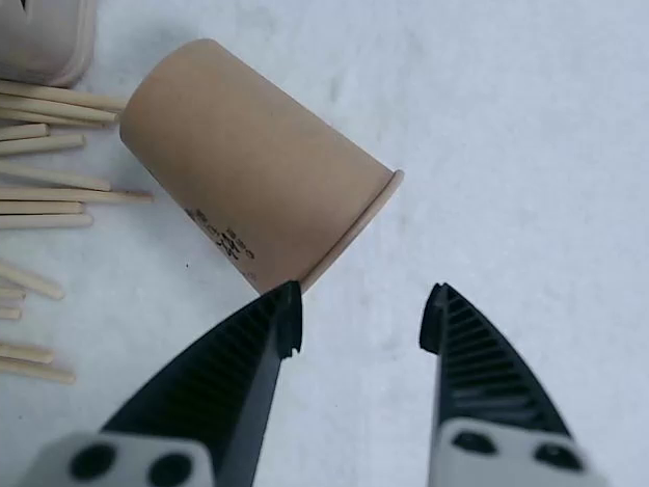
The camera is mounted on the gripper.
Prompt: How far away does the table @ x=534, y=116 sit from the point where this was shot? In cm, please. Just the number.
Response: 22

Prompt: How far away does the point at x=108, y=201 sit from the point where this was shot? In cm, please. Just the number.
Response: 21

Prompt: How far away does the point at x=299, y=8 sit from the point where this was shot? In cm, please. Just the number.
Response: 20

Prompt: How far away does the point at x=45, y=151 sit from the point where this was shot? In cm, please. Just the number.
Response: 21

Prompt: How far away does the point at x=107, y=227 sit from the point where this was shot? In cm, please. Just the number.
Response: 21

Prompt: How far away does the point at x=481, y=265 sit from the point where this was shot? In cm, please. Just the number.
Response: 23

